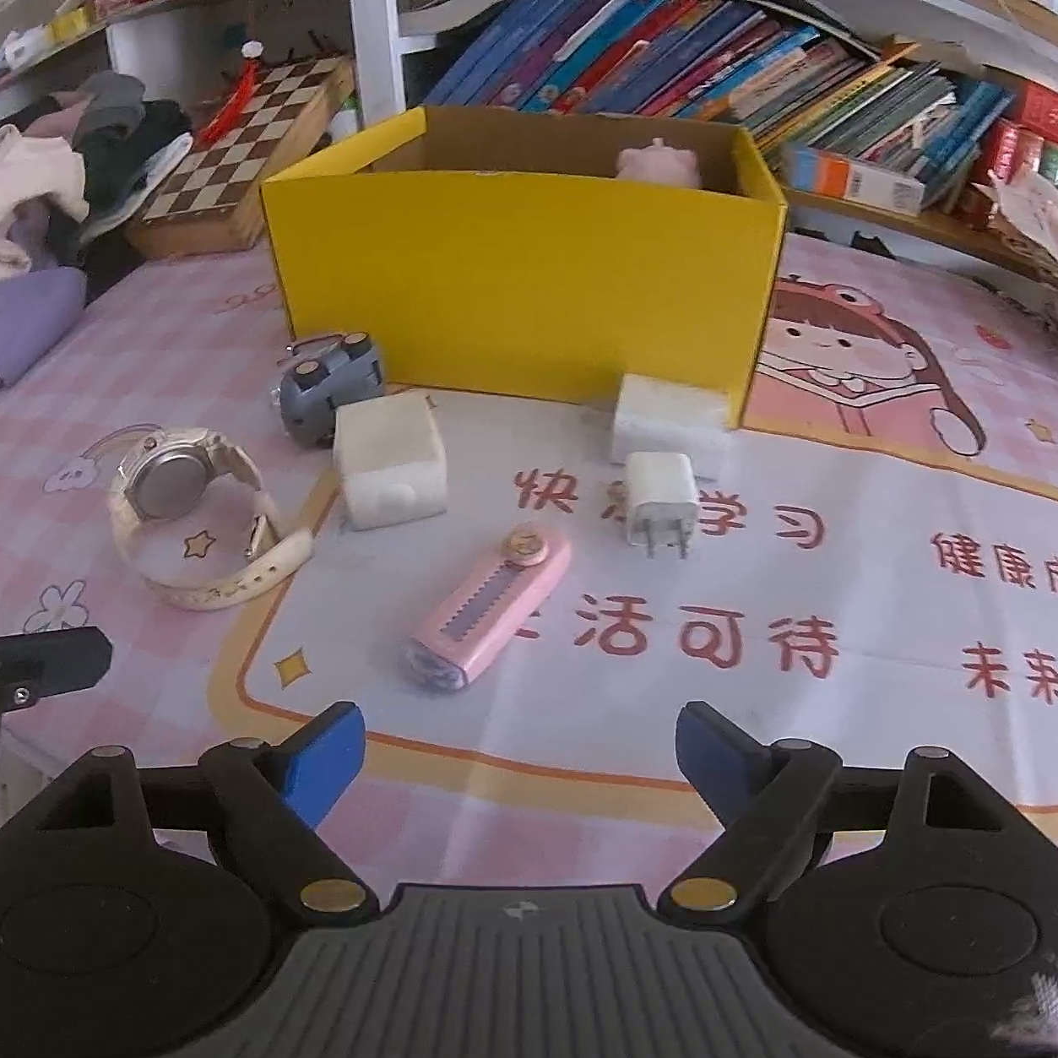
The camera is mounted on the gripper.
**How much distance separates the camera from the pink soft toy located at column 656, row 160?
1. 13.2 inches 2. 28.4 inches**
1.

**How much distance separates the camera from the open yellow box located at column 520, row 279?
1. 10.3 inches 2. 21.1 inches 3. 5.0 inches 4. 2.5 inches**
1.

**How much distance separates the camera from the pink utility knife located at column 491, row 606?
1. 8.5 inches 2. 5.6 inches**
1.

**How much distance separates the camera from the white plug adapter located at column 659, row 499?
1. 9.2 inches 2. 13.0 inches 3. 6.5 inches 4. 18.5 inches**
1.

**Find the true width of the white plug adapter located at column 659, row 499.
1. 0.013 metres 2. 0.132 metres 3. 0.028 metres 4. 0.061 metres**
3.

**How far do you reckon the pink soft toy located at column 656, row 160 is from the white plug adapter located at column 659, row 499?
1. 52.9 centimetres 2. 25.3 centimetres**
2.

